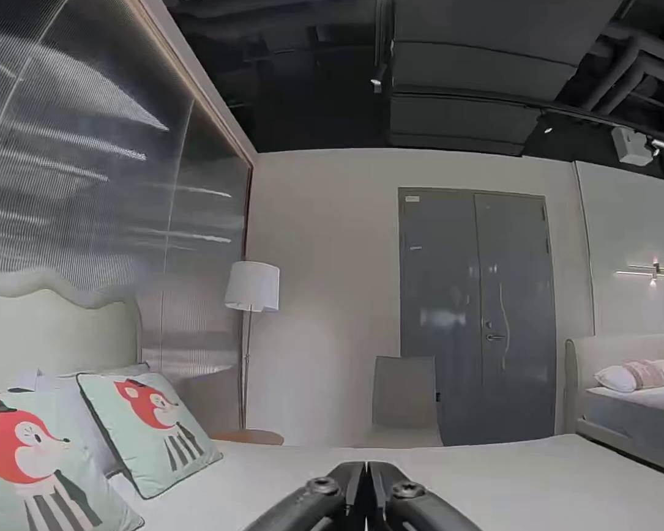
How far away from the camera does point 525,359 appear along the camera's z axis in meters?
2.643

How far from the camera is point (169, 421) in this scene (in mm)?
957

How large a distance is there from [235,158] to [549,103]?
2.664 meters

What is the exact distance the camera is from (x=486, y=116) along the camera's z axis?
8.570 ft

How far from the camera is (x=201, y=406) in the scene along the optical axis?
211.8 centimetres

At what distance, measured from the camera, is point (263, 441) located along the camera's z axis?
1719 mm

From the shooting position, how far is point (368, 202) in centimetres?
311.0

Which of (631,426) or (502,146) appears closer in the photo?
(631,426)

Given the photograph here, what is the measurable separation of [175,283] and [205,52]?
2.573 metres

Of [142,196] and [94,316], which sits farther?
[142,196]

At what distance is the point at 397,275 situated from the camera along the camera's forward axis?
2.930 m

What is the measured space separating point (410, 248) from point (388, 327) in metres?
0.714

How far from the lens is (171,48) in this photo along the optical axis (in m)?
1.730

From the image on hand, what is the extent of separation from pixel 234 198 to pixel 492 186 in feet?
7.682

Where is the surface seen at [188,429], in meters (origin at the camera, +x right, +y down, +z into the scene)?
(-0.489, 0.516, 1.002)

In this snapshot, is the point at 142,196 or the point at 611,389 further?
the point at 611,389

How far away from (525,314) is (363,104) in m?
2.582

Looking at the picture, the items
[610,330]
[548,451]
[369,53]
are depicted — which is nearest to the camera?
[548,451]

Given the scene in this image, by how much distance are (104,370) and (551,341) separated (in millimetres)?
3246

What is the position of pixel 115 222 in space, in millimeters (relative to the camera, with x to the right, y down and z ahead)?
(-1014, -230, 1453)

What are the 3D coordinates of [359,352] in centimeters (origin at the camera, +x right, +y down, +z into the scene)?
(22.2, 71.2, 280.1)

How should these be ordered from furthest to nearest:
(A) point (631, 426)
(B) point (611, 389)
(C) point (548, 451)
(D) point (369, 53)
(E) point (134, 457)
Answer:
(D) point (369, 53) > (B) point (611, 389) > (A) point (631, 426) > (C) point (548, 451) > (E) point (134, 457)

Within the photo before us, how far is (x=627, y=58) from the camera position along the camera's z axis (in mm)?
2052
